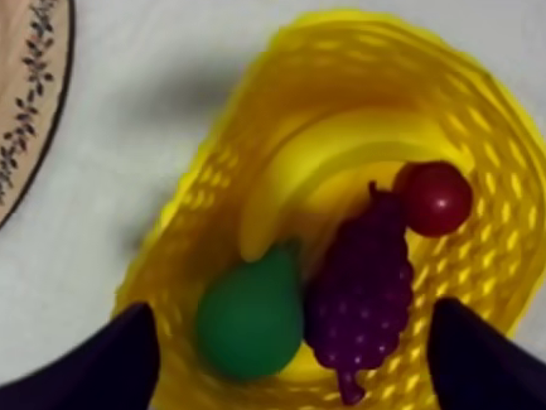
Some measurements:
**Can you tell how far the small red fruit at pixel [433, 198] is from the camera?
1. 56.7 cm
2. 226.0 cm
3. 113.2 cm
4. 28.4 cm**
4

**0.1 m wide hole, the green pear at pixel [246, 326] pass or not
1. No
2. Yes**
2

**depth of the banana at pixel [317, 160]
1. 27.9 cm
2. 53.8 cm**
1

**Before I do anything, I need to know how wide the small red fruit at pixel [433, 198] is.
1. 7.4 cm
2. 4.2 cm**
2

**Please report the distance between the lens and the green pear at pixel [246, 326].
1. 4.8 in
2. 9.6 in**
2

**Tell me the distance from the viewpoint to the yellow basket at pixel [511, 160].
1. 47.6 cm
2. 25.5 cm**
2

